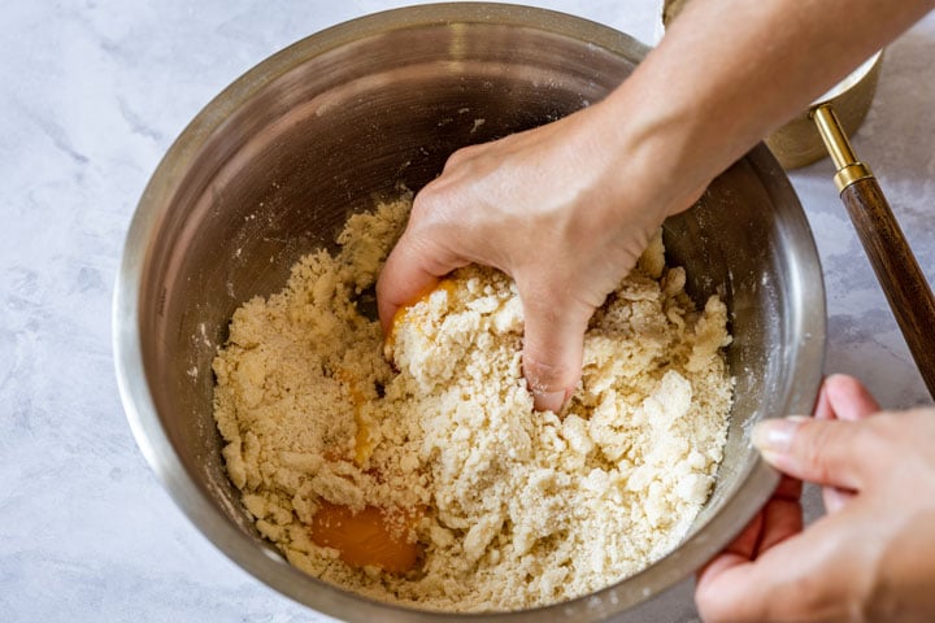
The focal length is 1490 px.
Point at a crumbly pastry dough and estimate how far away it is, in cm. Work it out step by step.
Pixel: (470, 427)
Edge pixels: (217, 408), (720, 451)
Apparent size = √((720 − 217)² + (451 − 408)²) = 505 px
Real size ≈ 17.3 cm
Depth = focal length × real size / apparent size = 1490 × 17.3 / 505 = 51.0 cm
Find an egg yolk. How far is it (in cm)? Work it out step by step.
Pixel: (368, 536)
Edge pixels: (312, 521), (418, 550)
Apparent size = √((418 − 312)² + (550 − 521)²) = 110 px
Real size ≈ 3.8 cm
Depth = focal length × real size / apparent size = 1490 × 3.8 / 110 = 51.5 cm
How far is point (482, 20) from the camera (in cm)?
50.7
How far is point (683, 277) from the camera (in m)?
0.54
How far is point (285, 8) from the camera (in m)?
0.63
